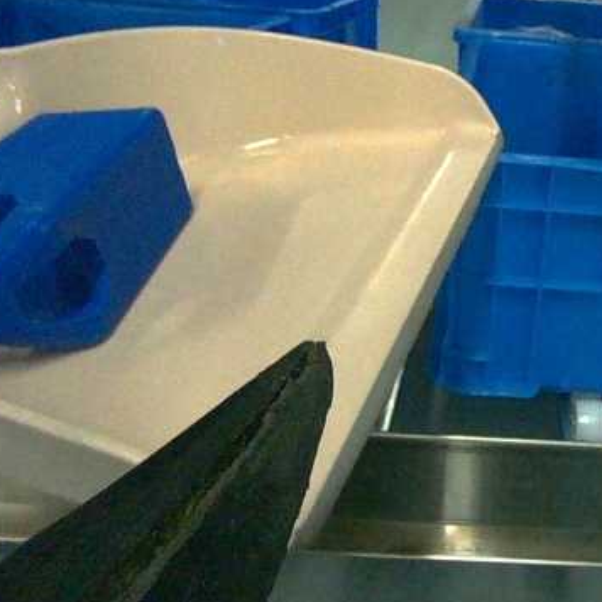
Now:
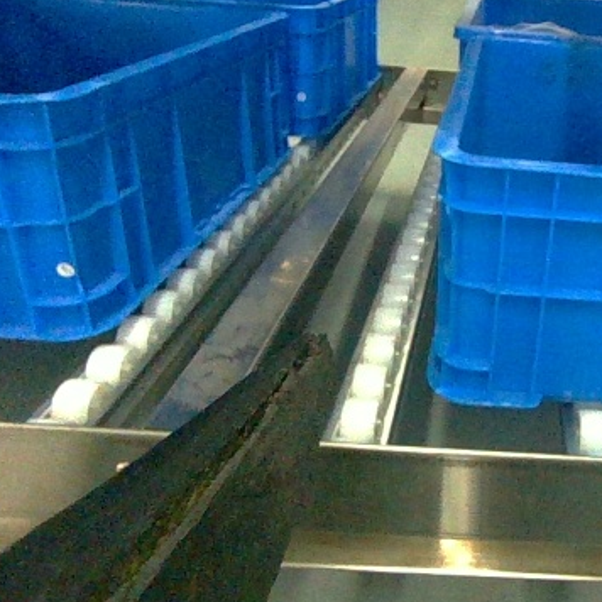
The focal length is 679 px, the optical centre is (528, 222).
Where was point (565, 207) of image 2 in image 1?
[561, 199]
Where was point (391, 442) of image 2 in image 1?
[392, 429]
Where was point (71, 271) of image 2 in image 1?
hidden
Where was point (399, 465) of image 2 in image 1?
[400, 452]
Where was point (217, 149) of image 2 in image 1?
hidden
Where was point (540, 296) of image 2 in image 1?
[536, 287]
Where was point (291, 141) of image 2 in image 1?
hidden
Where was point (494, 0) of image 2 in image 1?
[493, 5]
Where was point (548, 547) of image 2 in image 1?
[546, 532]
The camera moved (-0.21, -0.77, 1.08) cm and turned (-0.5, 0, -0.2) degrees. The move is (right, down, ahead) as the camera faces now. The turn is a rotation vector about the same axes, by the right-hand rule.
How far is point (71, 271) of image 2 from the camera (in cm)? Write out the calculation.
In image 1: hidden, so can't triangulate
Estimated depth ≈ 44.0 cm
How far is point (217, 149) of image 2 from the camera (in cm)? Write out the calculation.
In image 1: hidden, so can't triangulate
Estimated depth ≈ 62.9 cm
